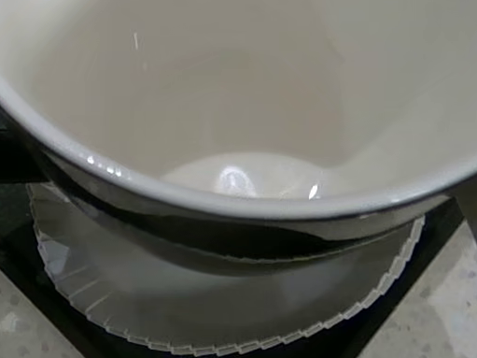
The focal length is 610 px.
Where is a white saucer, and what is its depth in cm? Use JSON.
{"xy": [182, 310], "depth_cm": 15.1}
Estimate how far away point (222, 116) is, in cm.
15.4
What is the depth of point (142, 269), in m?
0.16
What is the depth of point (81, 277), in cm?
15.8
